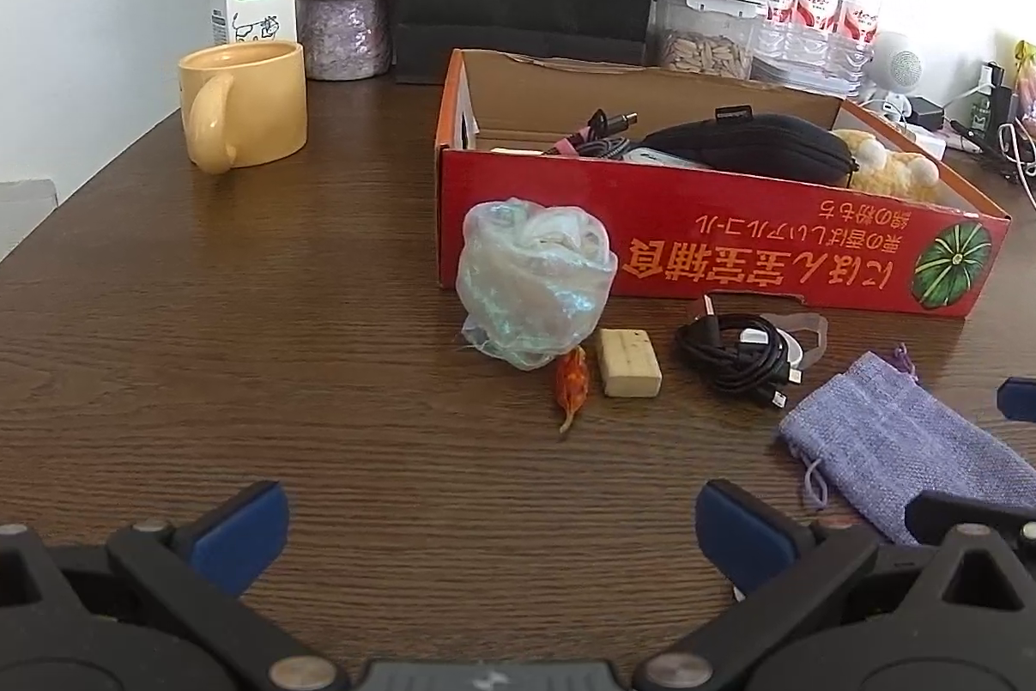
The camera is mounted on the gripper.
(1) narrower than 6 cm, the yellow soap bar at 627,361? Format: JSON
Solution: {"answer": true}
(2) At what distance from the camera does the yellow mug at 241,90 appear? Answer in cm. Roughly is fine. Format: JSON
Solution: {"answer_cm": 39}
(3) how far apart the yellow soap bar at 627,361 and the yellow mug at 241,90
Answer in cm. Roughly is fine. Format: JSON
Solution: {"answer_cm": 32}
